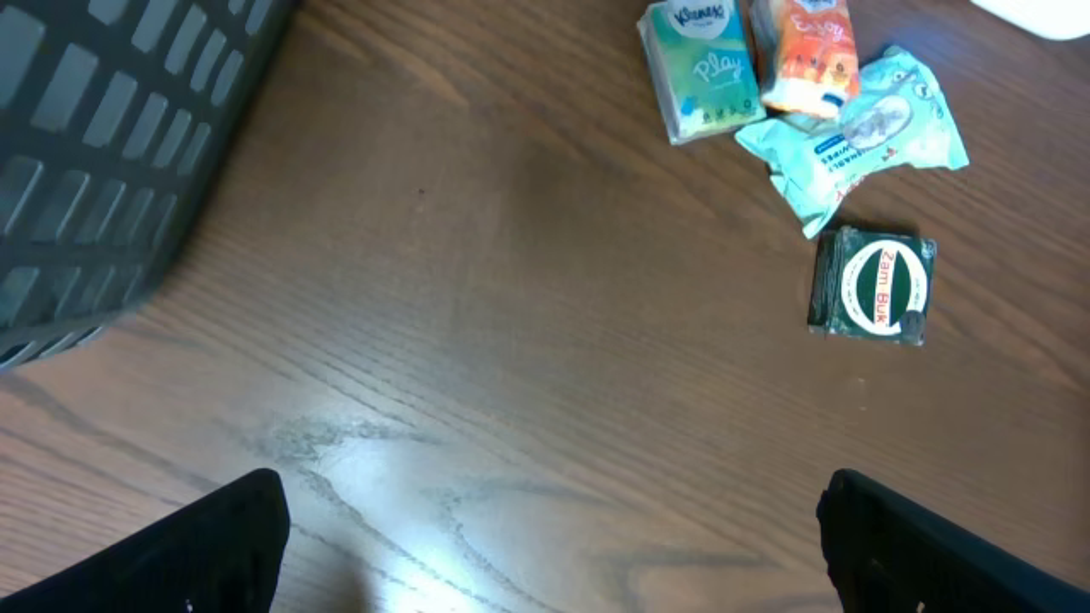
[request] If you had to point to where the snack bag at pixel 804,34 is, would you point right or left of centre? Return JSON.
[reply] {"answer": "right"}
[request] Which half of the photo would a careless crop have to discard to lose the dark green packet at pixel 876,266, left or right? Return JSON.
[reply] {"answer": "right"}
